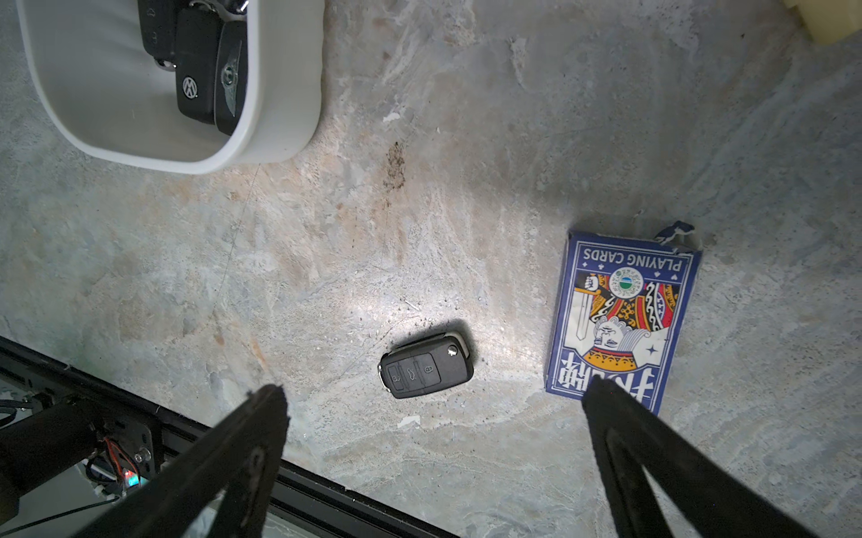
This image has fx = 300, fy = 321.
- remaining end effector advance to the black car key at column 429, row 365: 8.6 centimeters
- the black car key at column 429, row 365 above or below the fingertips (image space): above
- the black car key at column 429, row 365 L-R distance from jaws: 0.5 centimeters to the left
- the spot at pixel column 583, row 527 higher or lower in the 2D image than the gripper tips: lower
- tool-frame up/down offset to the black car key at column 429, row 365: 5.2 centimeters down
